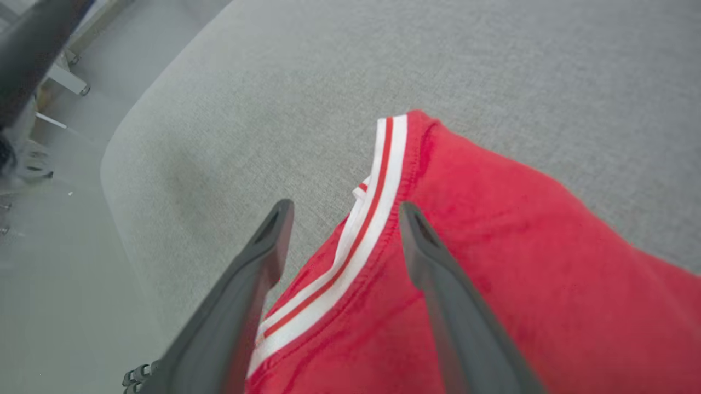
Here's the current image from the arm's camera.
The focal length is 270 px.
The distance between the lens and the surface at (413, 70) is eight inches.
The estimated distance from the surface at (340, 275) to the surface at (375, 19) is nine inches.
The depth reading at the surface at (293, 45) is eleven inches.
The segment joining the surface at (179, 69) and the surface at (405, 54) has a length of twelve inches.
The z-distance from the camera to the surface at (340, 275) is five inches.
